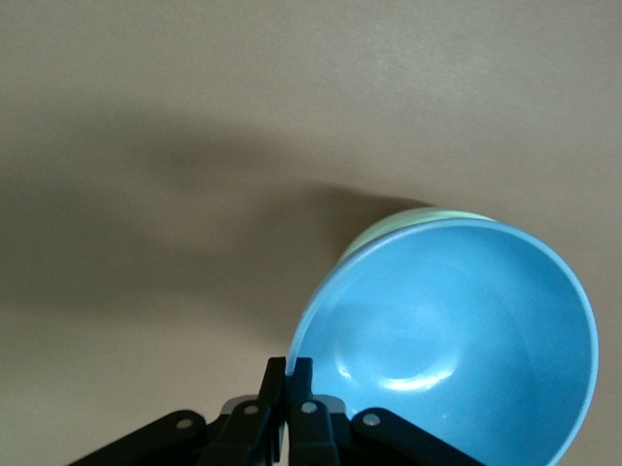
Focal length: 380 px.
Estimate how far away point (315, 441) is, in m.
0.095
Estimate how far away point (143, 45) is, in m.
0.217
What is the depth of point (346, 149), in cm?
24.2
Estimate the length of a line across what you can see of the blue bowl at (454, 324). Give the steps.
Actual size ≈ 12.0 cm
Edges: (322, 284), (595, 379)
Size in the image = √((595 − 322)² + (379 − 284)²) = 289 px
